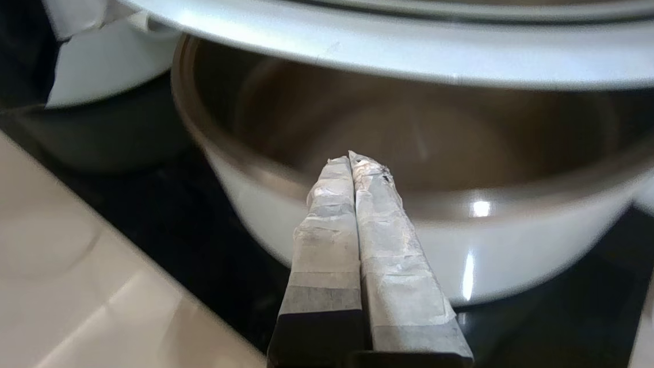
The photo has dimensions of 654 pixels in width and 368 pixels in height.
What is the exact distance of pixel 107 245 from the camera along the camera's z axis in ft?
0.977

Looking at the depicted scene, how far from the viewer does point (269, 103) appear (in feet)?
1.137

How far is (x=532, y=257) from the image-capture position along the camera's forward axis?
18.3cm

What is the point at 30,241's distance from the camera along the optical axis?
0.313 m

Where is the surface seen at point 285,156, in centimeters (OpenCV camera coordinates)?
(-3.6, -2.4, 32.3)

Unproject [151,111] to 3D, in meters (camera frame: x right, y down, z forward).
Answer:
(-0.197, -0.081, 0.412)

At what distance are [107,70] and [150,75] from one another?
0.144 feet

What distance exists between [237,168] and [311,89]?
200mm

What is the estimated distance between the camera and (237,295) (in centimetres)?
25.2

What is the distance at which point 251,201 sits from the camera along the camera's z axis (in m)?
0.203

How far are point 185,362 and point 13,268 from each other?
188 millimetres

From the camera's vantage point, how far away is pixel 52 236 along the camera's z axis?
1.030ft

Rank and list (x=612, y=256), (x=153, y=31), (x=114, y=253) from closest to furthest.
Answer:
1. (x=612, y=256)
2. (x=114, y=253)
3. (x=153, y=31)

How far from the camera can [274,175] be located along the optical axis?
0.562ft

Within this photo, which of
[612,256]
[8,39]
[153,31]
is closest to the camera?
[8,39]

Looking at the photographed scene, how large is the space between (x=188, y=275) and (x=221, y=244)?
3.2 cm

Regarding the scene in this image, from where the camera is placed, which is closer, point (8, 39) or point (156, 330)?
point (8, 39)

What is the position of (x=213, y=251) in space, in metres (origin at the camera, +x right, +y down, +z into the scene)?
(-0.087, 0.052, 0.279)

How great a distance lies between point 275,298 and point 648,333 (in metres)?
0.216

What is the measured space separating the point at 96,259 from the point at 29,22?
199 mm

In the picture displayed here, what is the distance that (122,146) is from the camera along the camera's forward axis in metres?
0.378

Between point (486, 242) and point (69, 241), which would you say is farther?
point (69, 241)

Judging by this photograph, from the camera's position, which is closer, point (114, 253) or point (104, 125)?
point (114, 253)
